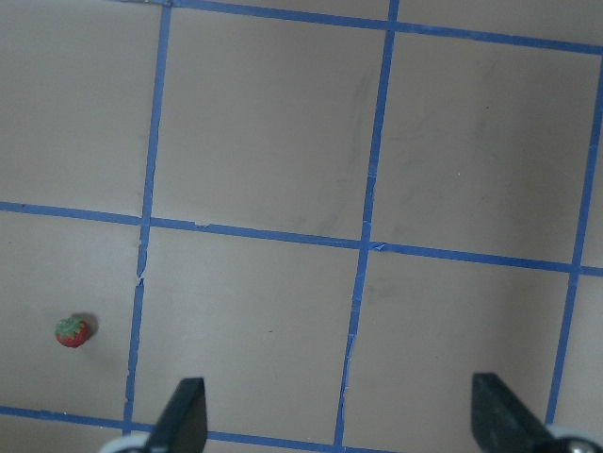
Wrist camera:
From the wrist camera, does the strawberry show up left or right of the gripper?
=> From what I can see, left.
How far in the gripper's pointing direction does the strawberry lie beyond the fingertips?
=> 30 cm more.
